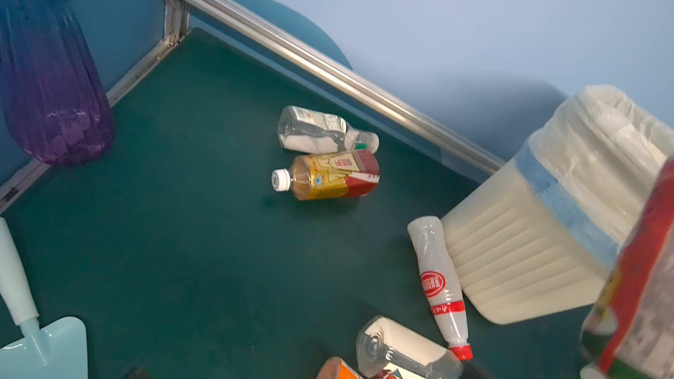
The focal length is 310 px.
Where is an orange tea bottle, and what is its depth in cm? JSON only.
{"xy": [332, 174], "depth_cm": 46.1}
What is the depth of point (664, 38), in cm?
47.7
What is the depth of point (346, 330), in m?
0.409
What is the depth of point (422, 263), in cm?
47.4
